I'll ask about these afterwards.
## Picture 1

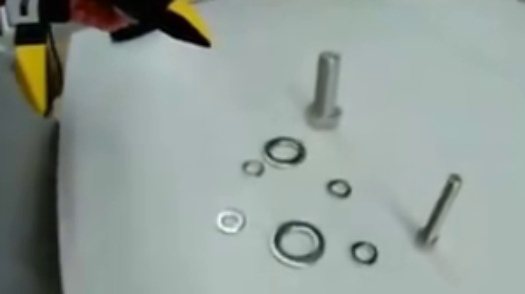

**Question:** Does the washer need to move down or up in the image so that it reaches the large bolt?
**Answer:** up

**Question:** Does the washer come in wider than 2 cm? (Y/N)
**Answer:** Y

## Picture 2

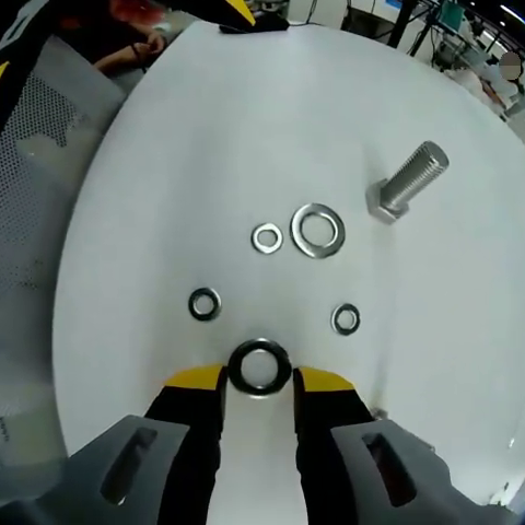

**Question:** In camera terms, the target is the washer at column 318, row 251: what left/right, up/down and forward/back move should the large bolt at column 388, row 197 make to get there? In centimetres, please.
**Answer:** left 4.8, then down 3.6, then forward 1.1

